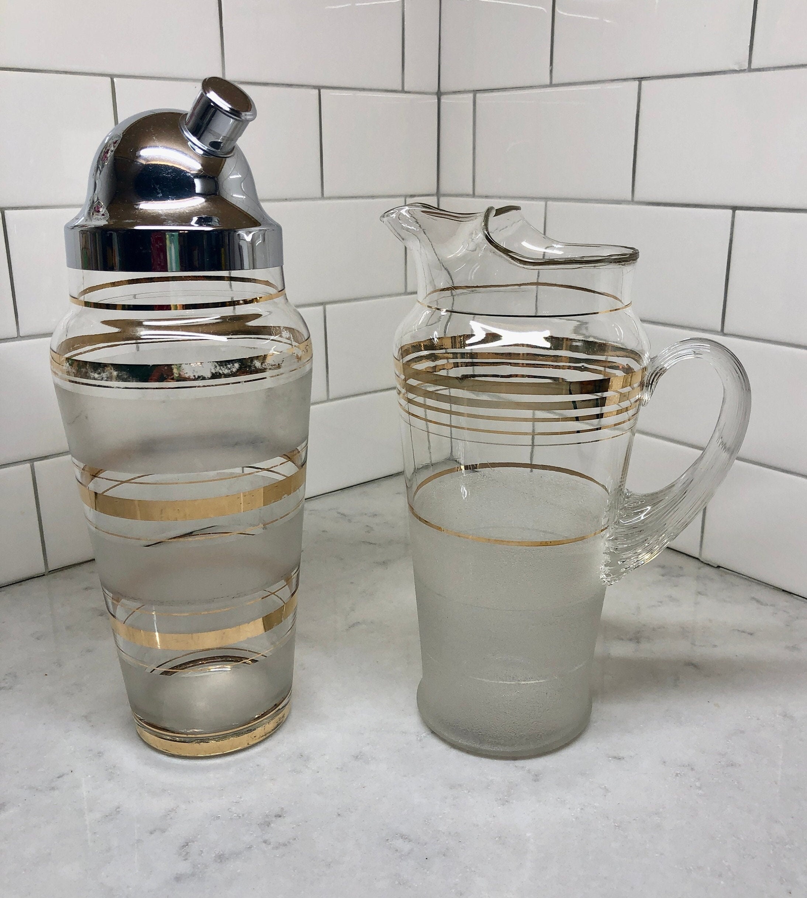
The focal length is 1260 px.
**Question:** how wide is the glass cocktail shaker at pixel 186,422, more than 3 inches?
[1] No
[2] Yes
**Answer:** 2

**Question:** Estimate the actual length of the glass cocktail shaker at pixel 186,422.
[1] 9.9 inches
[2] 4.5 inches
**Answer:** 1

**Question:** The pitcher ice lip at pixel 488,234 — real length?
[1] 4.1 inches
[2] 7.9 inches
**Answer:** 1

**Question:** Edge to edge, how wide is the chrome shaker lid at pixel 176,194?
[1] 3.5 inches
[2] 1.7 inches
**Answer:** 1

